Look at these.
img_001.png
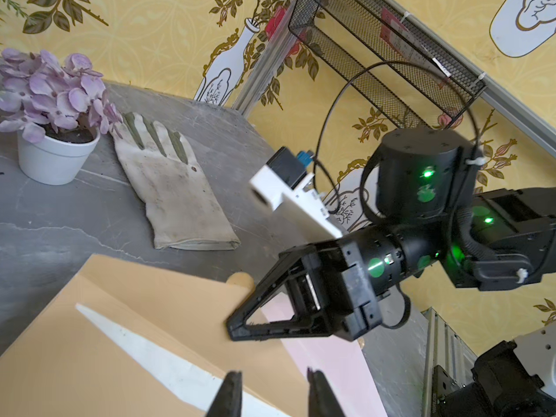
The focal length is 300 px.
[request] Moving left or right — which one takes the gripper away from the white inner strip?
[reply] Right
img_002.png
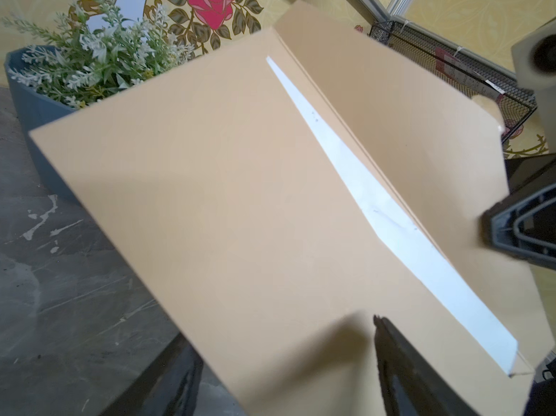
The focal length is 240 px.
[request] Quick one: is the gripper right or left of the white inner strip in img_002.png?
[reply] Left
